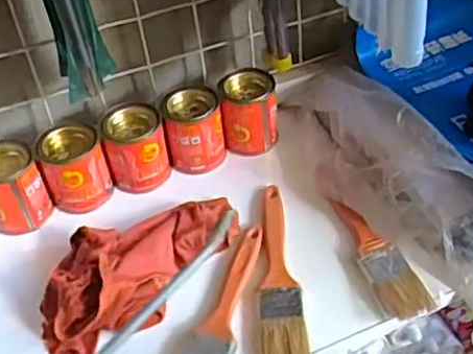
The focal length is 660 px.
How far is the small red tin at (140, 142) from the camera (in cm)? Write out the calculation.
Opposite edges: (124, 103), (146, 192)
True size ≈ 8.5 cm
Size in pixels = sqrt((146 - 124)^2 + (192 - 103)^2) = 92 px
Distance from the camera = focal length * true size / size in pixels = 660 * 8.5 / 92 = 61.0 cm
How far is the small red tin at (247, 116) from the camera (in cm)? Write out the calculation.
Opposite edges: (248, 67), (248, 156)
True size ≈ 8.6 cm
Size in pixels = 156 - 67 = 89 px
Distance from the camera = focal length * true size / size in pixels = 660 * 8.6 / 89 = 63.8 cm
